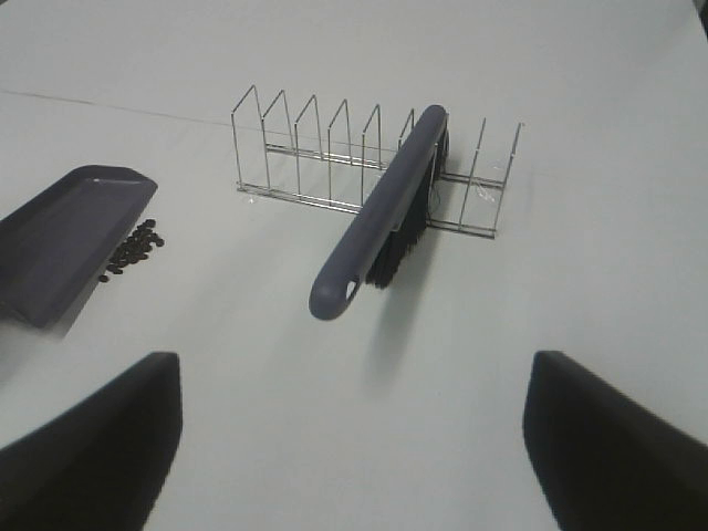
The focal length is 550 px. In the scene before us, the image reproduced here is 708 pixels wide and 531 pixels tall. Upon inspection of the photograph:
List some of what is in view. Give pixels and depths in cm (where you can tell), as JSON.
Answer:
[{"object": "wire rack", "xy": [310, 154]}, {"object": "dustpan", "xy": [66, 228], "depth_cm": 59.9}, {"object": "brush", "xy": [382, 211], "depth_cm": 45.1}, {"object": "beans", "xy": [133, 245], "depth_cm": 58.5}]

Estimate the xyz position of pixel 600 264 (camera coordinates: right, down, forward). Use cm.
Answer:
(25.3, 1.9, 57.3)

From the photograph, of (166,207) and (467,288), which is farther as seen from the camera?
(166,207)

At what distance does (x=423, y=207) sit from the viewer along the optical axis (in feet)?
1.92

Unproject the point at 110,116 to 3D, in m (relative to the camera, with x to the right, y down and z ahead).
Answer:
(-0.322, -0.171, 0.736)

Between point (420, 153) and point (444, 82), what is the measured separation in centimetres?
29.7

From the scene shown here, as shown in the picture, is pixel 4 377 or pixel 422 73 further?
pixel 422 73

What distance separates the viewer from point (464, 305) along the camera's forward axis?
1.767 ft

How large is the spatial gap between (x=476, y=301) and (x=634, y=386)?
0.15 metres

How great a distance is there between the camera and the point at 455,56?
83.5cm

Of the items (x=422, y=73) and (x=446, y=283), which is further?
(x=422, y=73)

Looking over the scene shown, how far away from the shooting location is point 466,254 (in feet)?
1.91

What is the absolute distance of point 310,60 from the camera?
830mm

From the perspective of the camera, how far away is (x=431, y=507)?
1.373 feet

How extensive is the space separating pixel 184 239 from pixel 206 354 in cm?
14.8

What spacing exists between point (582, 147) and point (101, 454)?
71.0 cm

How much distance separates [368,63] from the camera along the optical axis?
2.702ft

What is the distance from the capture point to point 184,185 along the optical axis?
2.128ft
